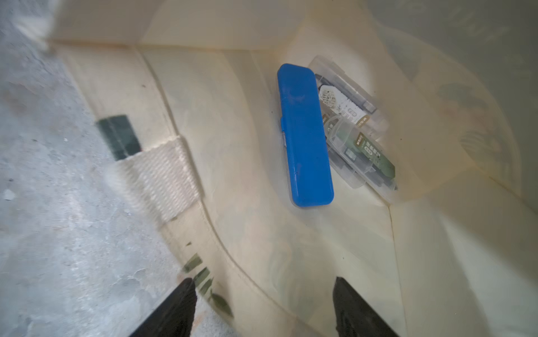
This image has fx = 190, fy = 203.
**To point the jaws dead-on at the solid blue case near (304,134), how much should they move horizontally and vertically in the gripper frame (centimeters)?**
Right 4.6 cm and up 3.3 cm.

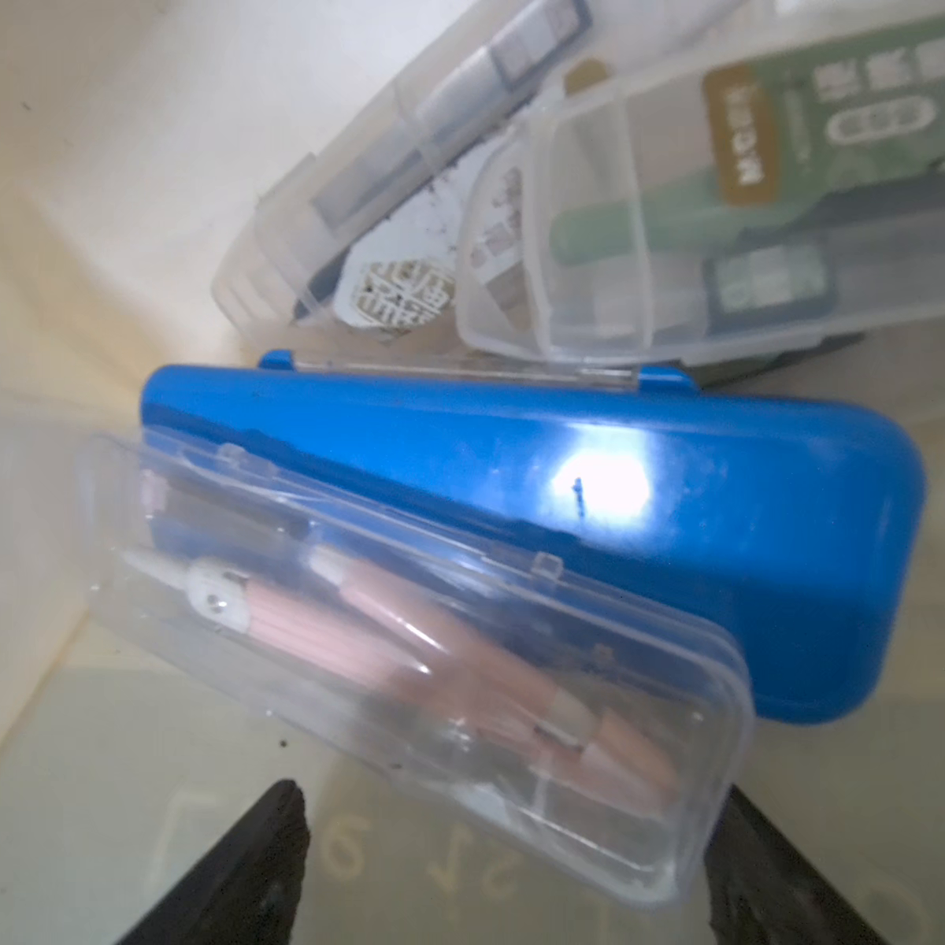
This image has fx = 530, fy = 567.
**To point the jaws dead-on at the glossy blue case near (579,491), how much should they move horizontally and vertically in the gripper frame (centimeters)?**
Right 1.4 cm and up 4.5 cm.

